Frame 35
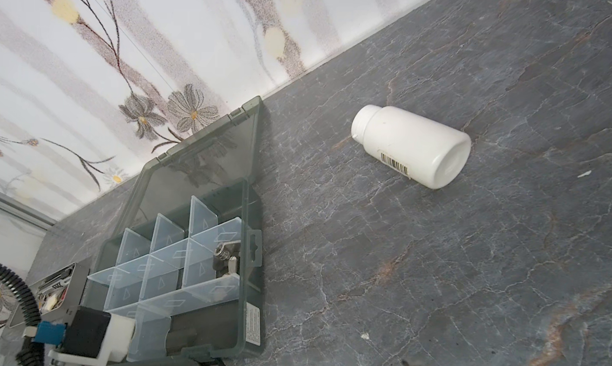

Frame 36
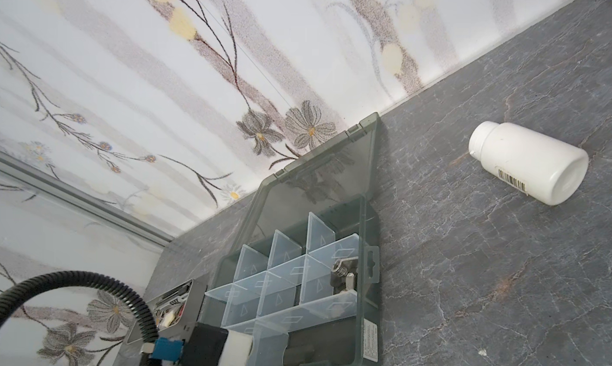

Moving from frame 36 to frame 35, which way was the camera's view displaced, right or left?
Right.
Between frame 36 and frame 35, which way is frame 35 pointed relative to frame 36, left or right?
Right.
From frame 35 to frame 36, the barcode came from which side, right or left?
Left.
